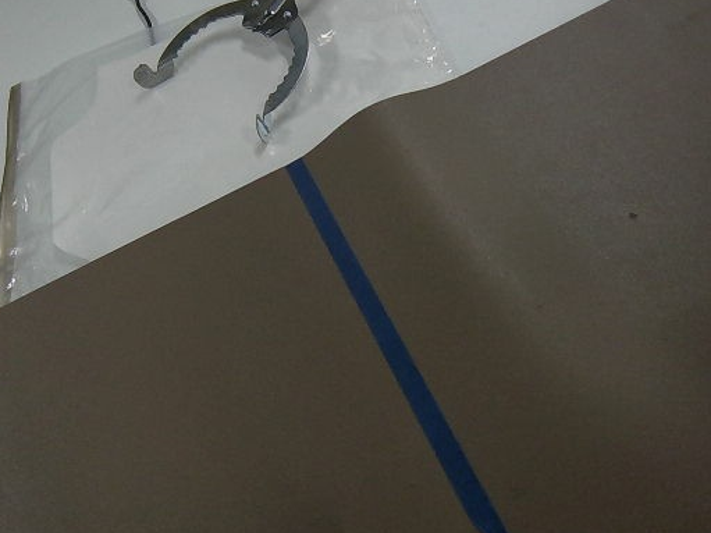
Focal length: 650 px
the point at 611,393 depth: 256mm
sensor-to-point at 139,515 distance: 272mm
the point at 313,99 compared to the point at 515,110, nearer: the point at 515,110
